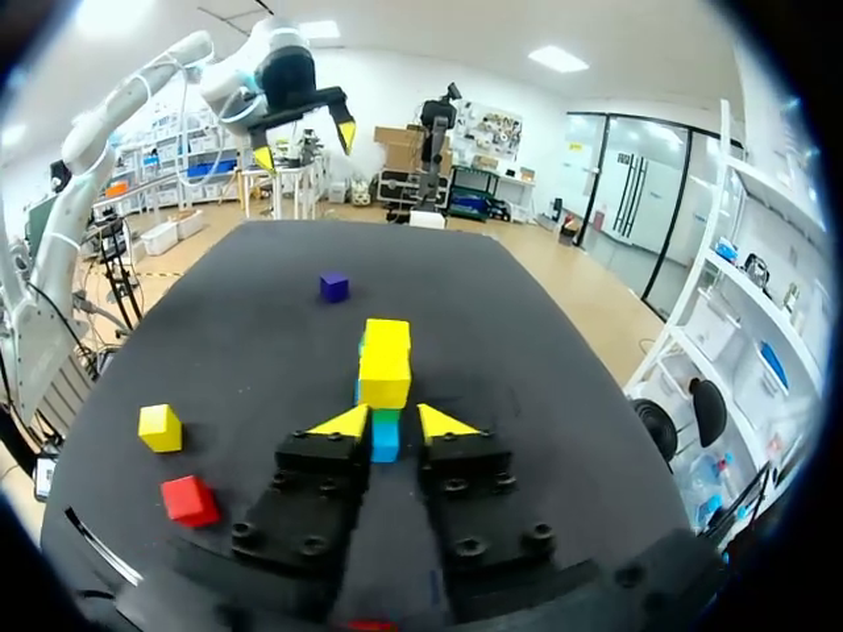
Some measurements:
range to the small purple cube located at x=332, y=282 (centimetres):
36.5
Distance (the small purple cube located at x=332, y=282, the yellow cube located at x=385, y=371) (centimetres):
22.8
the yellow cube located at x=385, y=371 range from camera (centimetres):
16.6
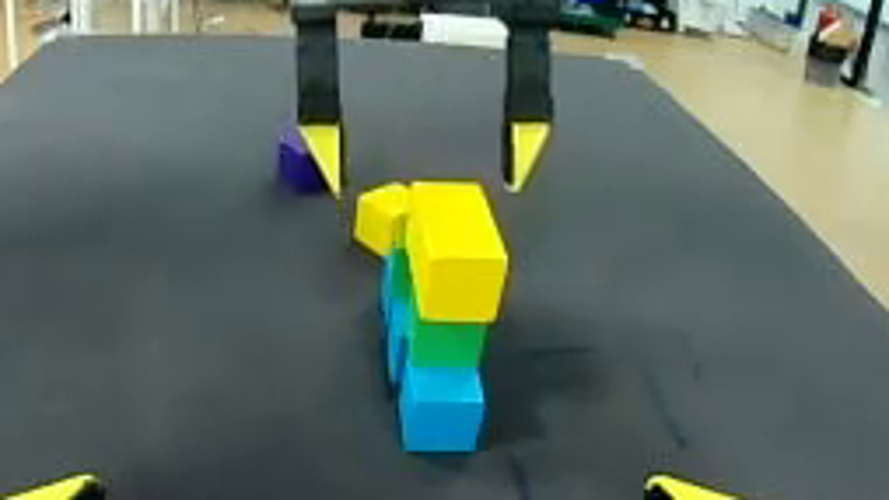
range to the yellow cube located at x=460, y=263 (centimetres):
27.2
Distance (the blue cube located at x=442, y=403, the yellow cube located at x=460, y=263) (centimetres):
5.9
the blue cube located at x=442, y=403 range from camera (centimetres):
28.9
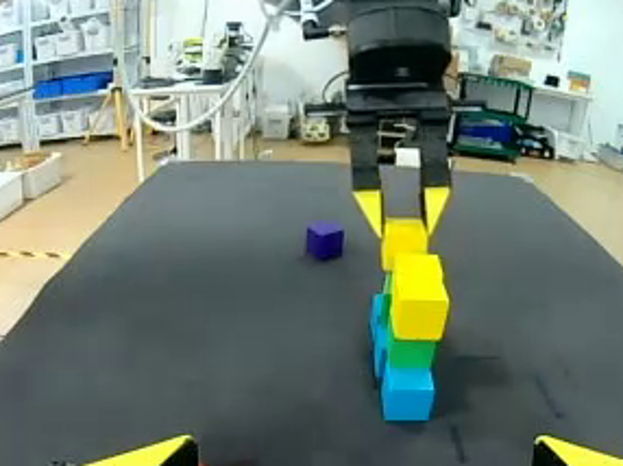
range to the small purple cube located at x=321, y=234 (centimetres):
47.8
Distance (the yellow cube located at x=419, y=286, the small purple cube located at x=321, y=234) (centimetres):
22.0
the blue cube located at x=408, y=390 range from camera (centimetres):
28.9
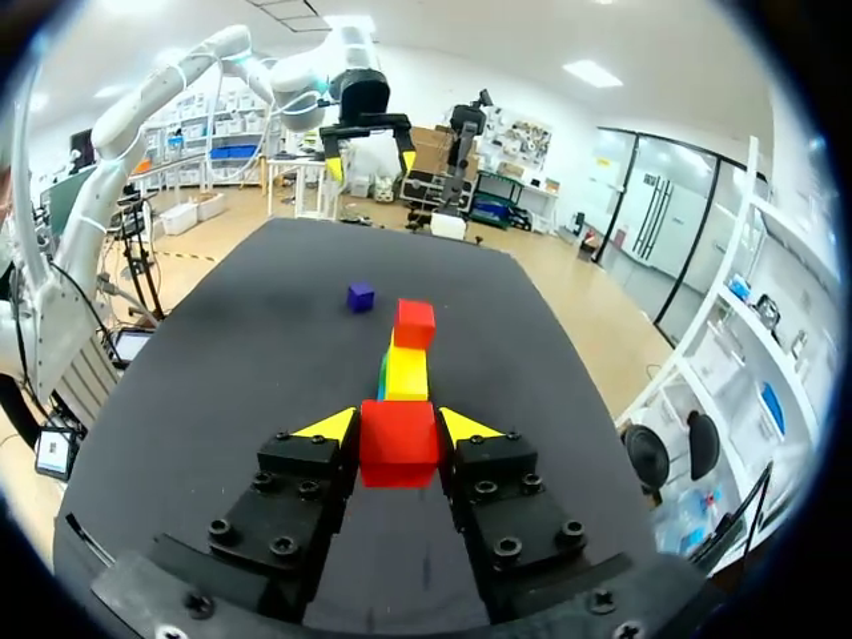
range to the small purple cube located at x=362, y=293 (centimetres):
41.0
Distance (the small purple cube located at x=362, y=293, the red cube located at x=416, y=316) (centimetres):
19.1
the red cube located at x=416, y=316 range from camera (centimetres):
23.6
